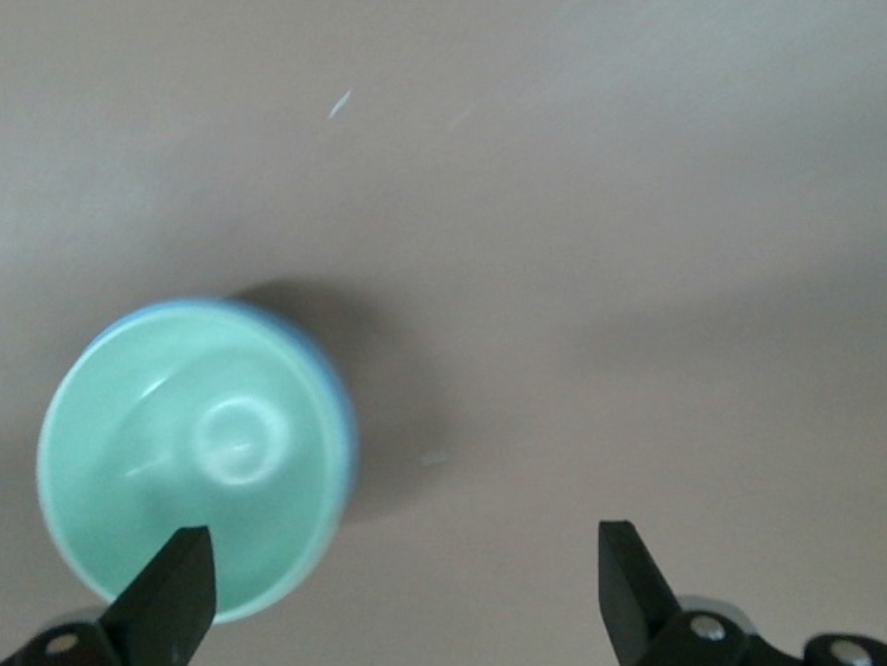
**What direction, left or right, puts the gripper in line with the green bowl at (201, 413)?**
Left.

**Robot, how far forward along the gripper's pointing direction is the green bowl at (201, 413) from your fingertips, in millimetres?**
126 mm.

